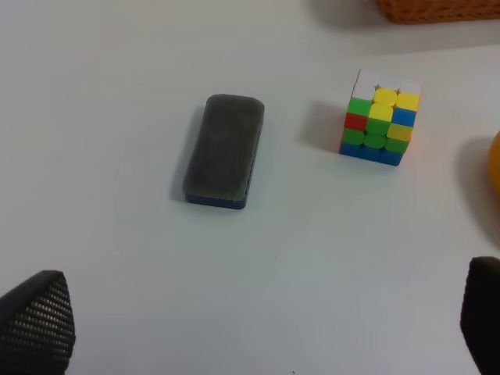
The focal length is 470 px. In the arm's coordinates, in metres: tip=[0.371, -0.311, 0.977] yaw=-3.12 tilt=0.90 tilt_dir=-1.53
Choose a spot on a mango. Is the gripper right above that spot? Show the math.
Mango: at (496, 160)
Where the gripper would land: below the picture
Error right in the picture ≈ 0.148 m
Error up in the picture ≈ 0.130 m
Picture right, in the arm's axes = (cos(yaw), sin(yaw)) = (cos(-3.12), sin(-3.12)) = (-1.000, -0.022)
Picture up, in the arm's axes = (-sin(yaw), cos(yaw)) = (0.022, -1.000)
Move = error right × picture right + error up × picture up = 0.148 × (-1.000, -0.022) + 0.130 × (0.022, -1.000) = (-0.145, -0.133) m
Goal = tip + move = (0.371, -0.311) + (-0.145, -0.133) = (0.226, -0.444) m
Length of the move = √((-0.145)² + (-0.133)²) = 0.197 m
Lined up (within 0.02 m)? 0.197 ≥ 0.02, so no
